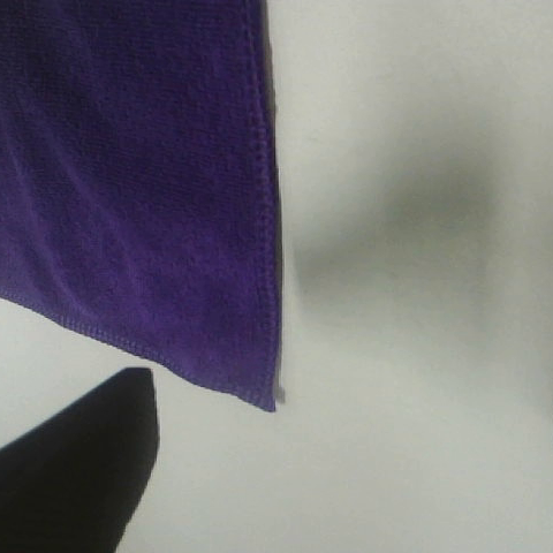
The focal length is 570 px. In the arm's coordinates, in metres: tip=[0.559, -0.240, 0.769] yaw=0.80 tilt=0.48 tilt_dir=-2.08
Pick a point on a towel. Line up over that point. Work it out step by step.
Towel: pixel (128, 173)
Spot straight below the gripper: (401, 343)
Offset right in the image ≈ -0.078 m
Offset up in the image ≈ 0.032 m
Image right, in the arm's axes = (cos(yaw), sin(yaw)) = (cos(0.80), sin(0.80)) = (0.697, 0.717)
Image up, in the arm's axes = (-sin(yaw), cos(yaw)) = (-0.717, 0.697)
Move = offset right · image right + offset up · image up = -0.078 · (0.697, 0.717) + 0.032 · (-0.717, 0.697) = (-0.077, -0.034) m
Goal = tip + move = (0.559, -0.240) + (-0.077, -0.034) = (0.482, -0.274) m
Distance to move = √((-0.077)² + (-0.034)²) = 0.084 m
Already lined up (within 0.02 m)? 0.084 ≥ 0.02, so no
